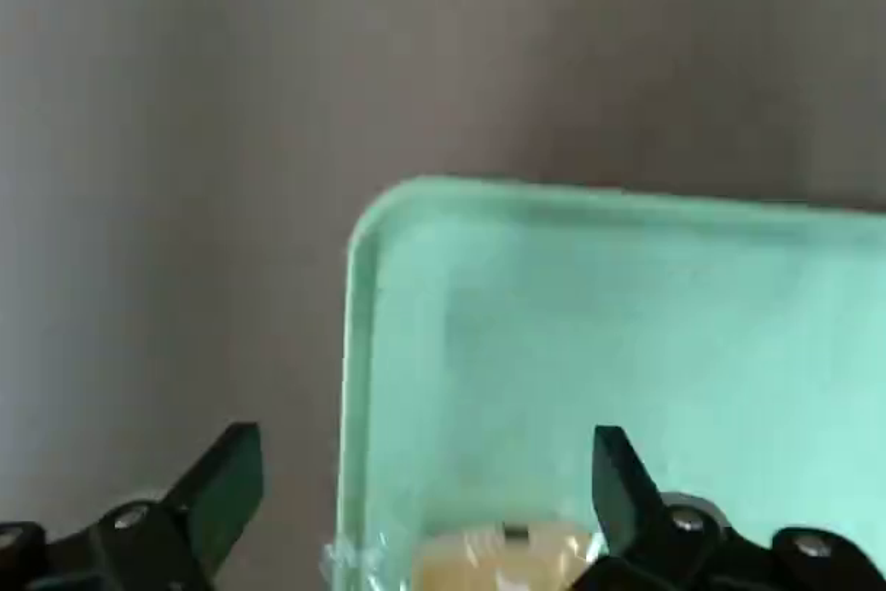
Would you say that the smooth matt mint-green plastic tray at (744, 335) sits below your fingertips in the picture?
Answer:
No.
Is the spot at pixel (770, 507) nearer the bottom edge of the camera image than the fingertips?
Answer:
Yes.
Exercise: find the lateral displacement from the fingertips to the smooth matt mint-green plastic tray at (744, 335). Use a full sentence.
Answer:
Centering the tool tip on the smooth matt mint-green plastic tray at (744, 335) calls for a sideways translation of 11.9 cm right.
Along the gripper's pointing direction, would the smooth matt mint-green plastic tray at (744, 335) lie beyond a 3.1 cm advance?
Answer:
Yes
